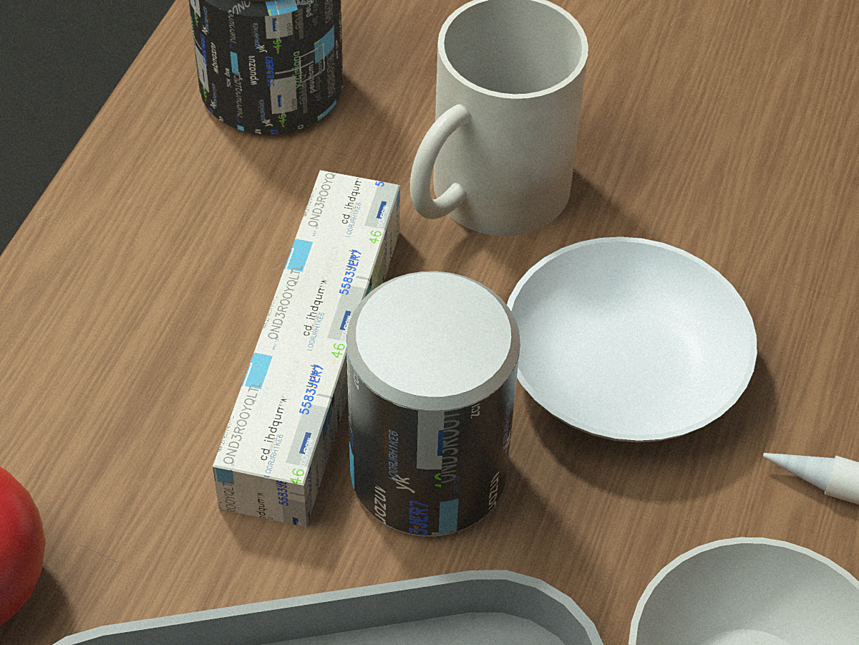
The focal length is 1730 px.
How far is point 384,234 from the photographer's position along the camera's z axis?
863mm

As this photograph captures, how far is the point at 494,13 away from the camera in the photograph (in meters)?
0.881

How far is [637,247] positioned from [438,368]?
19.2 cm

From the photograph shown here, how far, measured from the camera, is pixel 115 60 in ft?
6.732

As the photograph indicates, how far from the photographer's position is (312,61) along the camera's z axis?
91.4 centimetres

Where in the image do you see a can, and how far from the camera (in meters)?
(431, 401), 0.714 meters

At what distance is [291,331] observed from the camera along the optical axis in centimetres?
82.3

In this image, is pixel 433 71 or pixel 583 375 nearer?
pixel 583 375

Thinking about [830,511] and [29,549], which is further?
[830,511]

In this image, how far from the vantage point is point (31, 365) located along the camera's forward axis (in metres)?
0.854

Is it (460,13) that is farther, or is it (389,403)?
(460,13)

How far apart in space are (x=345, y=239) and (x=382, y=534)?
6.00 inches

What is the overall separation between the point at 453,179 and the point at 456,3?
16.9 cm

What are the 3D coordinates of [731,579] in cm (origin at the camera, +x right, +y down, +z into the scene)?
(13.4, 11.4, 76.6)

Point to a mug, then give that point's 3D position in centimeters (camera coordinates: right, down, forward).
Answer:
[499, 135], at (3.4, -9.2, 85.2)

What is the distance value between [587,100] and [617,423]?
223mm

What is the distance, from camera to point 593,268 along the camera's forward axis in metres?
0.878

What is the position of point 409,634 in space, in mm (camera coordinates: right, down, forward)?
(-9, 138, 766)

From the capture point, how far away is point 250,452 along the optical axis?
78.1 centimetres
